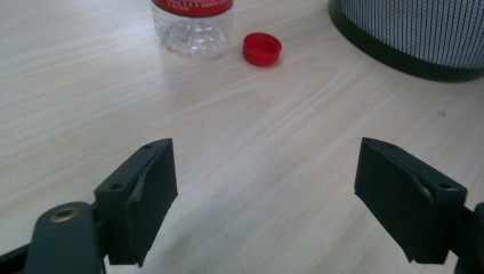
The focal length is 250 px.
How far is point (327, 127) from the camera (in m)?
0.182
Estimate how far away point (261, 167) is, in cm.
15.6
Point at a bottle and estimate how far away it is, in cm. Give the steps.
Position in the image: (192, 26)
Edge pixels: (155, 28), (231, 28)
Size in pixels = 231 - 155 = 76 px
Physical size ≈ 6.0 cm
Distance from the camera = focal length × physical size / size in pixels = 250 × 6.0 / 76 = 19.7 cm
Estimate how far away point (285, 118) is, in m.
0.181
